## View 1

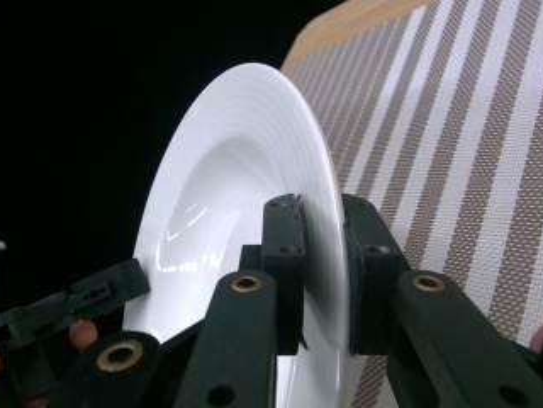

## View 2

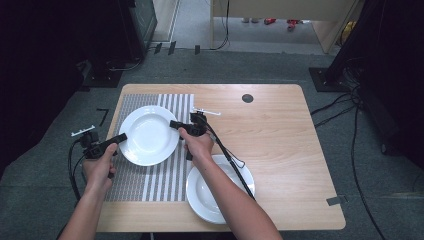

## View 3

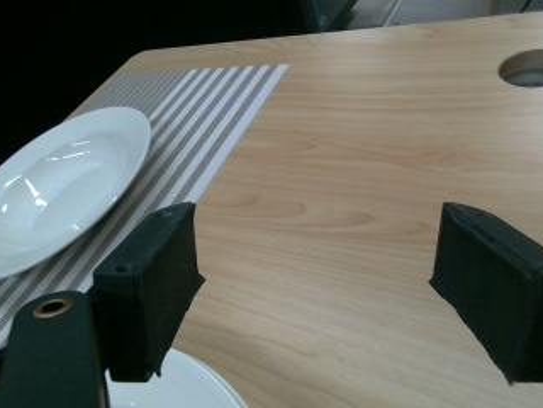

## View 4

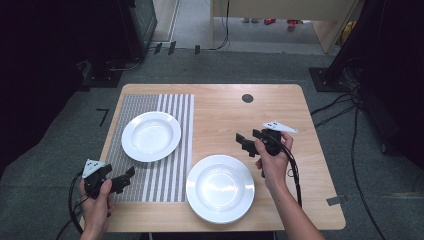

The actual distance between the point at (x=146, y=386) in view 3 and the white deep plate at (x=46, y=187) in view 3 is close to 0.312 m.
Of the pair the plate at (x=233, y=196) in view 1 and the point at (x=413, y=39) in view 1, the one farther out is the point at (x=413, y=39) in view 1.
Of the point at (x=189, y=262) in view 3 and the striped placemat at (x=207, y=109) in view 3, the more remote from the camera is the striped placemat at (x=207, y=109) in view 3.
